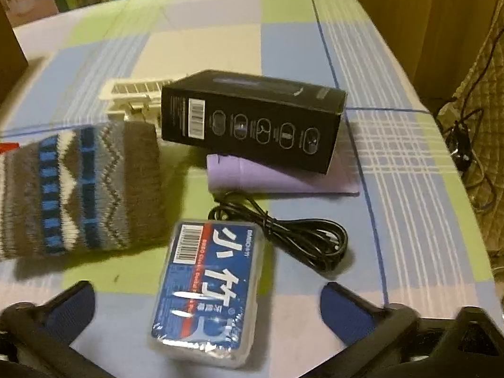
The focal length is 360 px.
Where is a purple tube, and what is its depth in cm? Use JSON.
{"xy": [279, 180], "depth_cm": 24.6}
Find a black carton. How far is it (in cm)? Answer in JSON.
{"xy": [251, 121], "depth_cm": 23.2}
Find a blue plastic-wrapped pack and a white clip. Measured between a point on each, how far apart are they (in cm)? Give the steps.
Blue plastic-wrapped pack: at (213, 251), depth ≈ 20.5 cm
White clip: at (133, 98), depth ≈ 31.0 cm
Offset across the image ≈ 14.2 cm
Depth offset = 31.0 - 20.5 = 10.5 cm
Straight-line distance = √(offset across the image² + depth offset²) = √(14.2² + 10.5²) = 17.7 cm
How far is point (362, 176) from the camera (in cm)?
25.9
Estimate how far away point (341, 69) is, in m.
0.339
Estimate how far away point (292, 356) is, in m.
0.190
